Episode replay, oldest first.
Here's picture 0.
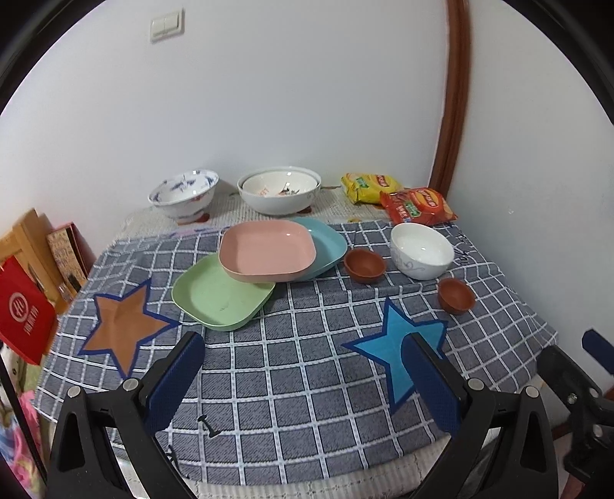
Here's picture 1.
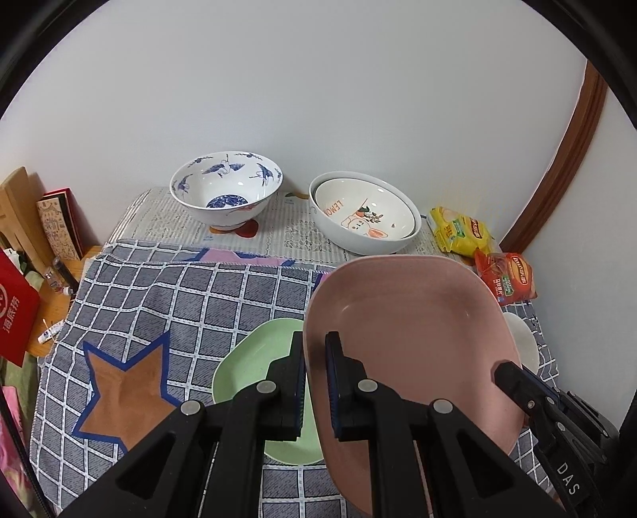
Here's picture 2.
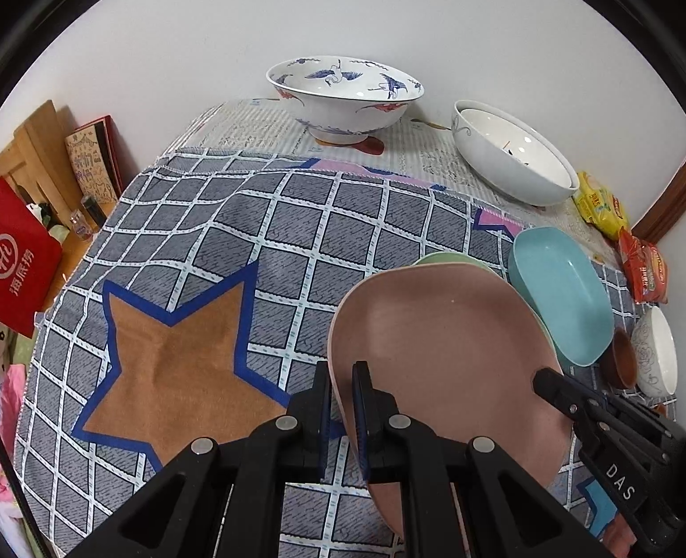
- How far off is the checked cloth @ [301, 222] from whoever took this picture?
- 20.2 centimeters
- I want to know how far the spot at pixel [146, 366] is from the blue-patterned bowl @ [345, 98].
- 26.0 centimeters
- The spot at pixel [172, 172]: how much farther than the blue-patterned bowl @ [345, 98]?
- 3.7 centimeters
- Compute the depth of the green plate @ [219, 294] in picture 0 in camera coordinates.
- 34.5 centimeters
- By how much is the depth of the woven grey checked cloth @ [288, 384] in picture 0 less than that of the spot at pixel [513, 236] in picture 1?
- 29.9 centimeters
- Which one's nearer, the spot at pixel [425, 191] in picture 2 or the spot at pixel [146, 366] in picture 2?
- The spot at pixel [146, 366] in picture 2
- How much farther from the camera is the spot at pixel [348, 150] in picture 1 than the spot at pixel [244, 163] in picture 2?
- 16.1 centimeters
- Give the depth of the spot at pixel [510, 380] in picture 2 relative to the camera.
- 13.8 centimeters
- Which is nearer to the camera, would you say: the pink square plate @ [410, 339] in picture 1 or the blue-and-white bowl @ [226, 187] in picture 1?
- The pink square plate
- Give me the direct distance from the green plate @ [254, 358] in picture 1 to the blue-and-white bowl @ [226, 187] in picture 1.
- 31.8 centimeters
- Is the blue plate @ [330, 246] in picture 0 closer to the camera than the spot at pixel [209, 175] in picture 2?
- No
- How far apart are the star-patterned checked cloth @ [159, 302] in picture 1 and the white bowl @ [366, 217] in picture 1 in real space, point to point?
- 37.6 centimeters
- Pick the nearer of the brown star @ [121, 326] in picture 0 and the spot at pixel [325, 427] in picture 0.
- The spot at pixel [325, 427] in picture 0
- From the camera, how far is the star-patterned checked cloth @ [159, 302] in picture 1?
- 25.9 centimeters
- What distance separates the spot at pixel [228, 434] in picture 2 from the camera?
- 13.2 centimeters
